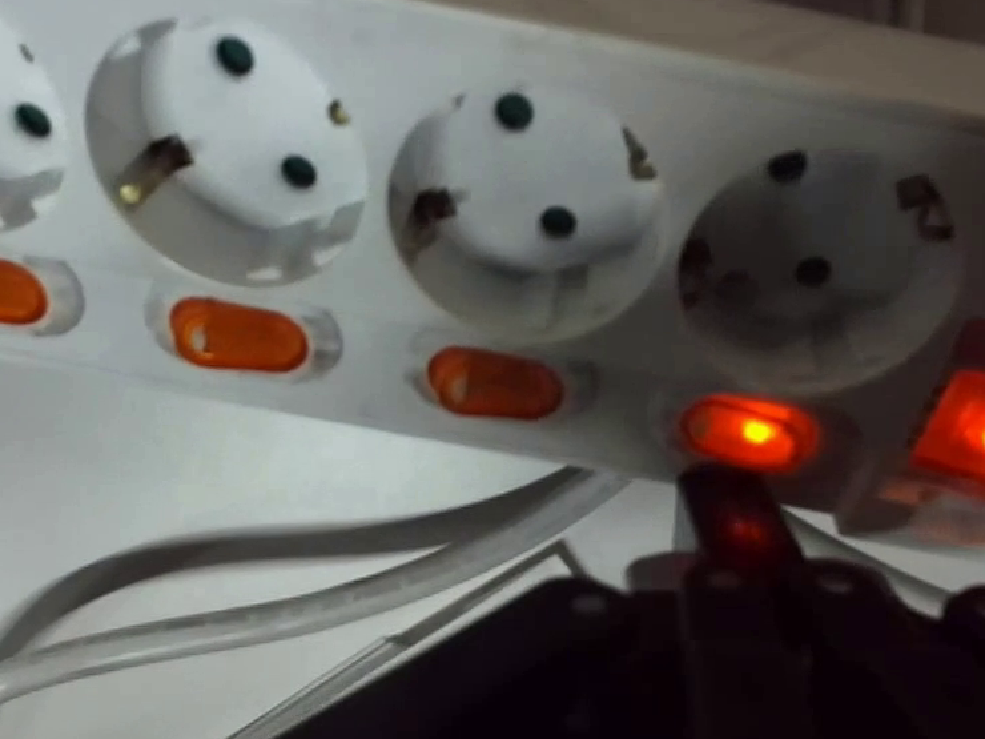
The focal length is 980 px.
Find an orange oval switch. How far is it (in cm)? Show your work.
Pixel: (229, 336)
Endpoints: (170, 327), (310, 347)
Apparent size = sqrt((310 - 170)**2 + (347 - 327)**2) = 141 px
Real size ~ 2.2 cm
Depth = focal length * real size / apparent size = 980 * 2.2 / 141 = 15.3 cm
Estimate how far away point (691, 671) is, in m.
0.10
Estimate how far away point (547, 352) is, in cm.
14.6
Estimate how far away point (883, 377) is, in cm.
14.2
